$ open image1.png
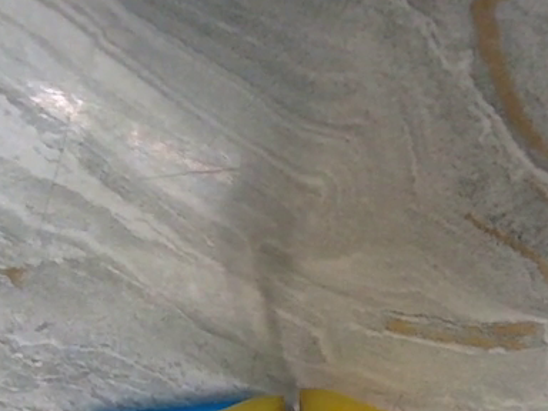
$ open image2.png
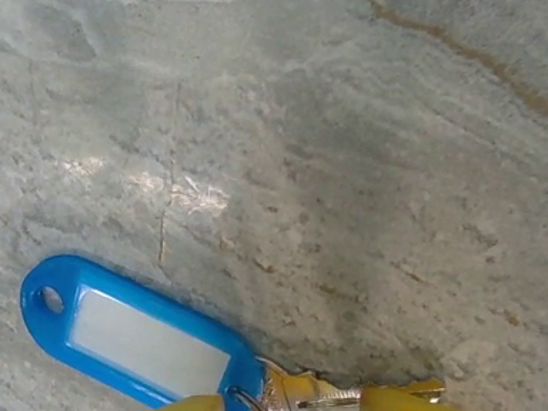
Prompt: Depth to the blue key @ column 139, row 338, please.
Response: About 105 mm.

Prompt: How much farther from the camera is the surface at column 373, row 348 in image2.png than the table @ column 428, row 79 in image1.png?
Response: 23 mm.

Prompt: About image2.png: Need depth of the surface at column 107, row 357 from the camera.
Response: About 109 mm.

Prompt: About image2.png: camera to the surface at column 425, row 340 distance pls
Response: About 90 mm.

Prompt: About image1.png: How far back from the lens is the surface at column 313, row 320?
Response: About 91 mm.

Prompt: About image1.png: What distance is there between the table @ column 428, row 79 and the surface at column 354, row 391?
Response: About 55 mm.

